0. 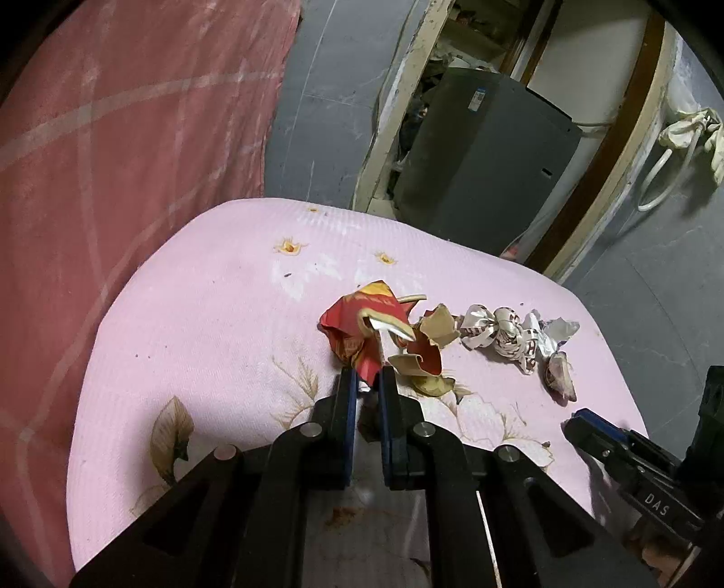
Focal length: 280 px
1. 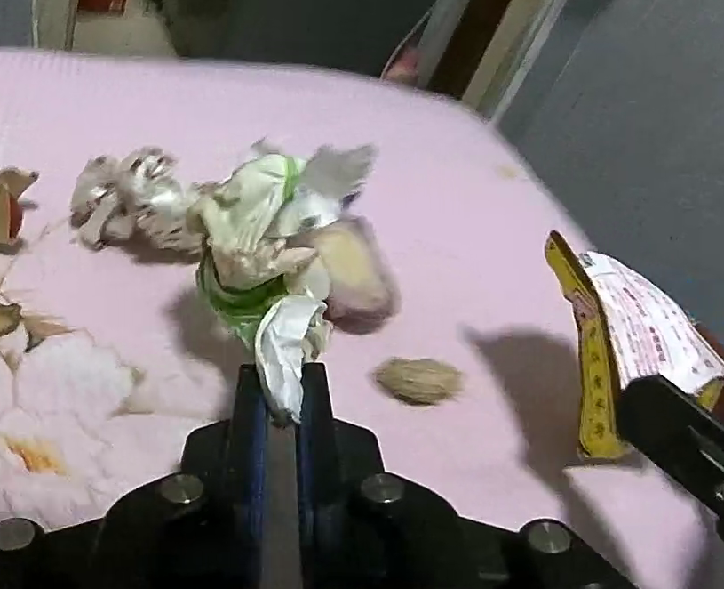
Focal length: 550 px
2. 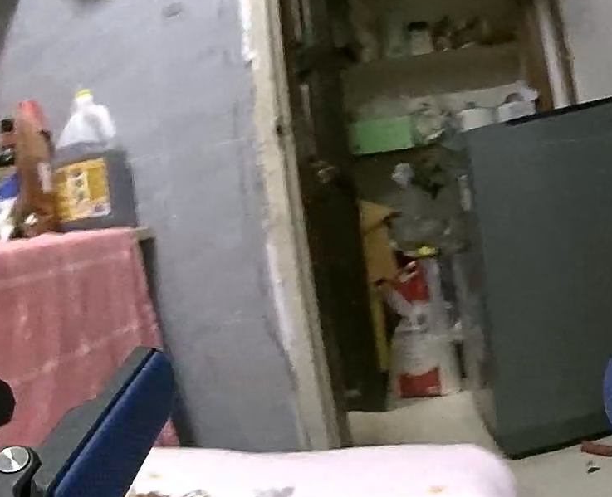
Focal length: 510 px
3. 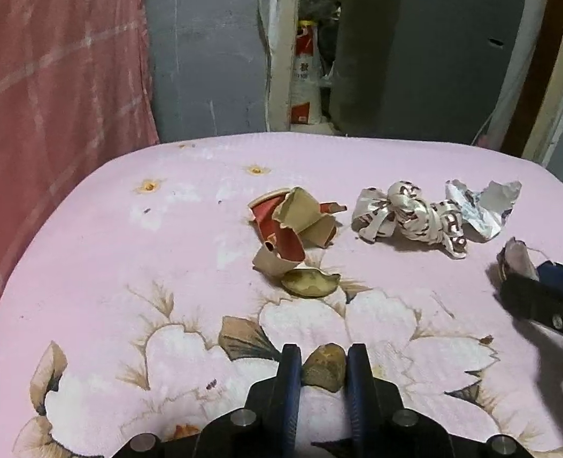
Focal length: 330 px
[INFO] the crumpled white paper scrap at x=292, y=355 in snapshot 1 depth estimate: 11.3cm
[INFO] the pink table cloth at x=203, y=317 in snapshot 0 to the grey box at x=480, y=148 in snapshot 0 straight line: 101.8cm
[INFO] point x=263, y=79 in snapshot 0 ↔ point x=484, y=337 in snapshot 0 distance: 37.8cm
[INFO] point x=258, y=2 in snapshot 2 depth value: 80.6cm
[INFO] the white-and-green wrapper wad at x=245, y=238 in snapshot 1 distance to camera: 12.1cm
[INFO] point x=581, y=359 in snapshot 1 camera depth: 15.6cm
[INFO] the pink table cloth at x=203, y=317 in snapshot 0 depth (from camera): 11.6cm
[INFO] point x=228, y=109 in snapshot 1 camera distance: 23.8cm
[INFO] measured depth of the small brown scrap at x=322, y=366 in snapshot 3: 10.9cm
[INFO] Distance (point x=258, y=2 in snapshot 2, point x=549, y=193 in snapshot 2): 76.1cm
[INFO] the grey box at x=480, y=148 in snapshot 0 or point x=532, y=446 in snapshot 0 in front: Point x=532, y=446 in snapshot 0
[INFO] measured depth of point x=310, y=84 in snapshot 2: 163.9cm
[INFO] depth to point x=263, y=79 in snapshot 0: 24.8cm
